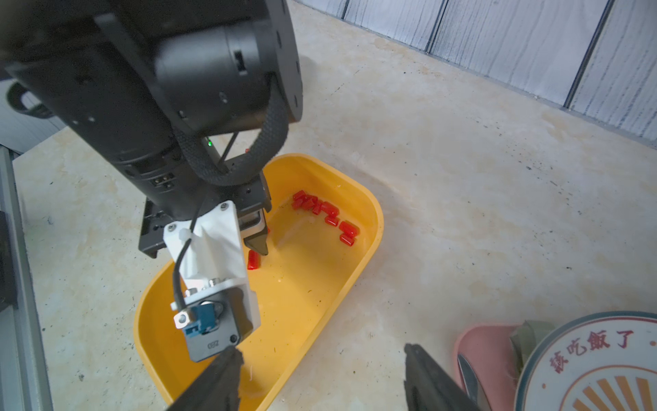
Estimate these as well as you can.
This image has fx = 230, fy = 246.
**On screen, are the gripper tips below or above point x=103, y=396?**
Above

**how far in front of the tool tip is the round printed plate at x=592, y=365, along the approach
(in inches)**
2.2 in

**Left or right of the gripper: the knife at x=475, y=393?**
Right

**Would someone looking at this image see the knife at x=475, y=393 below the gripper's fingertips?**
Yes

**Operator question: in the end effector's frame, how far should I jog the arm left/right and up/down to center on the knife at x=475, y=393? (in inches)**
5.2 in right / 5.2 in down

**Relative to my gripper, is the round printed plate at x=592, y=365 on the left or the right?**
Right

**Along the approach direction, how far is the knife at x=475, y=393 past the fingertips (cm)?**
5.6 cm

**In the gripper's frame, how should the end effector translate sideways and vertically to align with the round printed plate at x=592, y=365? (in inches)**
8.5 in right / 3.7 in down

